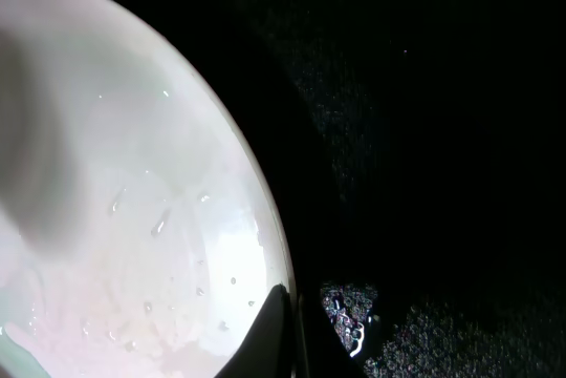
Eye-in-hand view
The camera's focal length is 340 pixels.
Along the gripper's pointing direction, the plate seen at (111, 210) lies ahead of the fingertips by 3.3 cm.
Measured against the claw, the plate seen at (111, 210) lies left.
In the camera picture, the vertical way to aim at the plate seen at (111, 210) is up.
